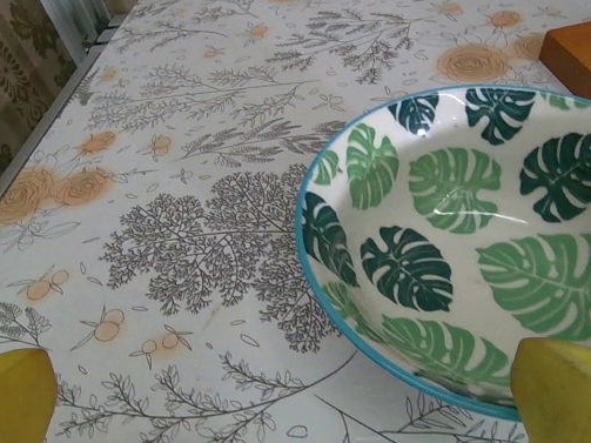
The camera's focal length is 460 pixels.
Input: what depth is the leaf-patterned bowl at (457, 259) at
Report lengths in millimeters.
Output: Approximately 182 millimeters
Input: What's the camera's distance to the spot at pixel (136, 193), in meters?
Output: Approximately 0.247 meters
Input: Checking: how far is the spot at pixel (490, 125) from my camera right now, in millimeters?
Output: Approximately 179 millimeters
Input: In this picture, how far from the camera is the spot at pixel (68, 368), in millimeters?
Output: Approximately 186 millimeters
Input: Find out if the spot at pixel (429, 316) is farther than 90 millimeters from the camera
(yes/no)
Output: Yes
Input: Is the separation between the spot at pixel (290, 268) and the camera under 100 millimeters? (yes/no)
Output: No
